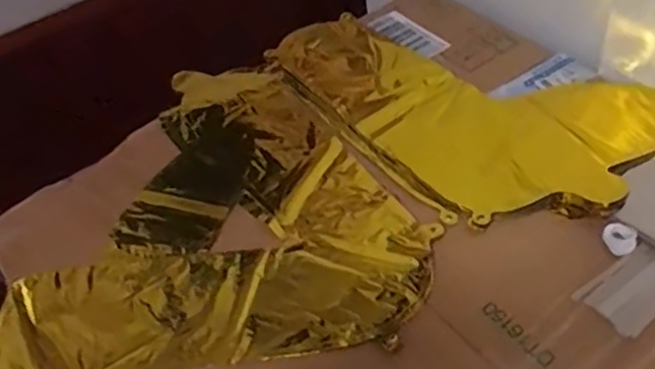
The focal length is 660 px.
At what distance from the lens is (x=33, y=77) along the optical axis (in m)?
1.04

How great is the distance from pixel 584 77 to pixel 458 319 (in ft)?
1.07

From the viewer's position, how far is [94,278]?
0.57 meters

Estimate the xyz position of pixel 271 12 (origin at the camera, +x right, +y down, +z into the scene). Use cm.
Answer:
(-10.0, -30.7, 118.4)

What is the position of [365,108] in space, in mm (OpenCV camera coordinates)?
(38, -77, 669)

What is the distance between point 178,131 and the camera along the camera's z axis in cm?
69.6

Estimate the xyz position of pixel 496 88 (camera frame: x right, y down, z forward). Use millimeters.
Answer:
(176, -100, 683)

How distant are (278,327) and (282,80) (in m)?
0.32

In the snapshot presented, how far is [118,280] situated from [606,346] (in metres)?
0.39

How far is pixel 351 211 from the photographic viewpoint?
1.914 feet

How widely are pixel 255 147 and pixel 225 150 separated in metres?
0.03

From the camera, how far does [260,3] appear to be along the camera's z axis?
1.16 m

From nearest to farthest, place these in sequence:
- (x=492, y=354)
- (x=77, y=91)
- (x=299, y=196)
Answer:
(x=492, y=354), (x=299, y=196), (x=77, y=91)

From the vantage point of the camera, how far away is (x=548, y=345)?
47.8 centimetres

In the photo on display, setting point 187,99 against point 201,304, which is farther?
point 187,99

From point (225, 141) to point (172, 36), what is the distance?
0.53 m

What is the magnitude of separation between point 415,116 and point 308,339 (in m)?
0.26

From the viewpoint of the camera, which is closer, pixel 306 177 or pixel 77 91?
pixel 306 177

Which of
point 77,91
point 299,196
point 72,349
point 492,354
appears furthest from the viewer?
point 77,91

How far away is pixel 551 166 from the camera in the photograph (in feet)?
1.89

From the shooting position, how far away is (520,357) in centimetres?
47.5

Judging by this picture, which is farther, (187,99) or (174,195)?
(187,99)

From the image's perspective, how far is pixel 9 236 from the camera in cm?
65.0
